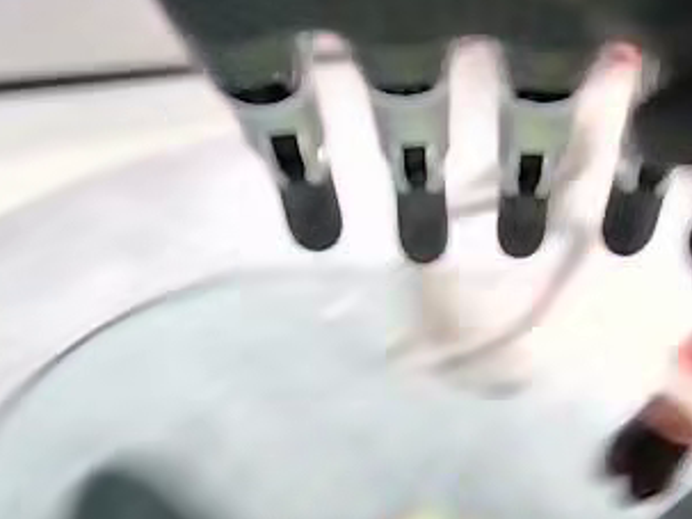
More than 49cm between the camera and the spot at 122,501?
No
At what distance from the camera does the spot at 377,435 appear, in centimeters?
44.2
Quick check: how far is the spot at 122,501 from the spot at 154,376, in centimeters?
9.6
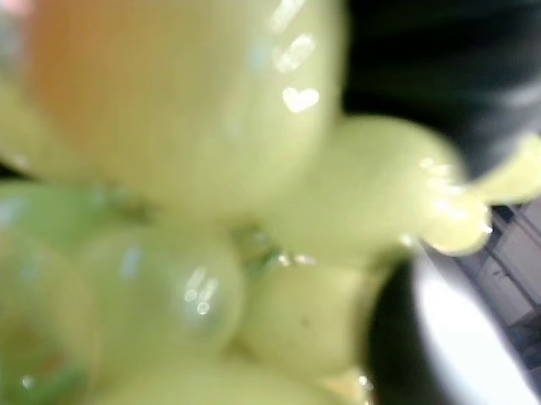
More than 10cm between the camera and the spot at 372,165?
No
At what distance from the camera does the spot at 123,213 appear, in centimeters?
8.0
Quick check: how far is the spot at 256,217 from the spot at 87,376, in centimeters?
6.6
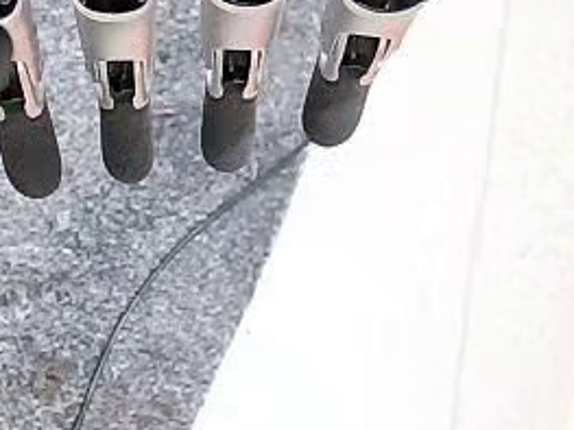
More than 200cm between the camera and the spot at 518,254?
No
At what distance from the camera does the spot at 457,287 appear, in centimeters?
71.9
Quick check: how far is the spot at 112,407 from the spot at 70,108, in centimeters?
23.6
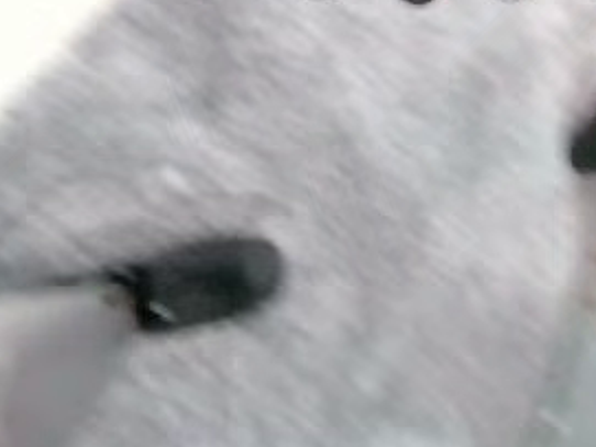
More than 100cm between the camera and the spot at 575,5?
No
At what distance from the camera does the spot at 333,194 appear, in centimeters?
62.7
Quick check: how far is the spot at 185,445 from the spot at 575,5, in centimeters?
54.3
